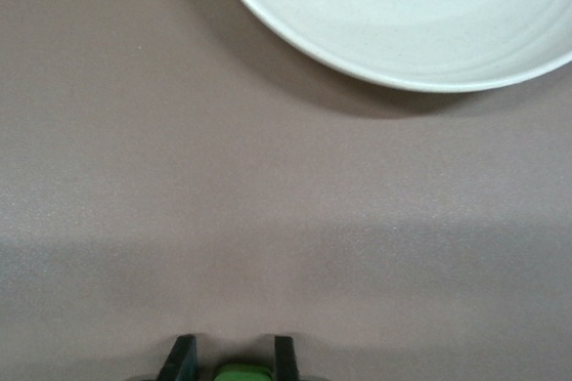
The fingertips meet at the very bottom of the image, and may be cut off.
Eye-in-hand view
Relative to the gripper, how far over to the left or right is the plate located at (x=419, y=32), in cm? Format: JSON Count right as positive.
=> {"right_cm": 7.8}
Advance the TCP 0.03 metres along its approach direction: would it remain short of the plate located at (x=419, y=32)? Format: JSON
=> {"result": false}
